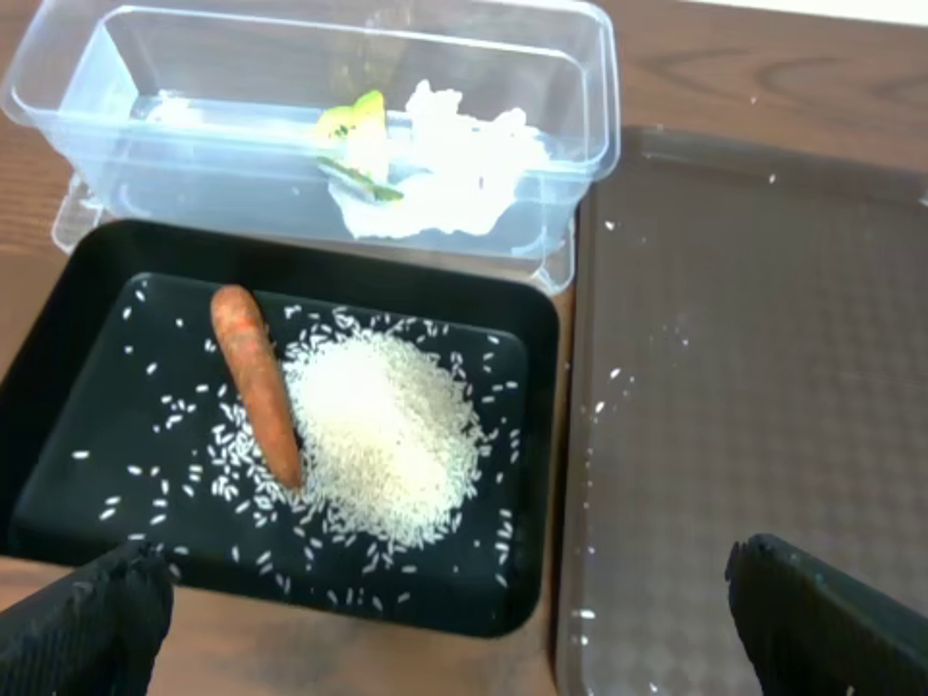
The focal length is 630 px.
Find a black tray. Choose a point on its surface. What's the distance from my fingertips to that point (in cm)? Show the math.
Where the fingertips would meet: pixel (438, 570), depth ~ 9.5 cm
Black tray: pixel (82, 397), depth ~ 34.0 cm
Ahead = object depth - fingertip depth = 34.0 - 9.5 = 24.5 cm
Right of the fingertips ~ -19.7 cm
Down from the fingertips ~ -0.7 cm
Total distance = sqrt(ahead**2 + right**2 + down**2) = sqrt(24.5**2 + (-19.7)**2 + (-0.7)**2) = 31.4 cm
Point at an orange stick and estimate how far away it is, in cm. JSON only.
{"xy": [236, 312], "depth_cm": 34.3}
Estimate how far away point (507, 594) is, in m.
0.308
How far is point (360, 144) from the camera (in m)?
0.320
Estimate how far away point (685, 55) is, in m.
0.531
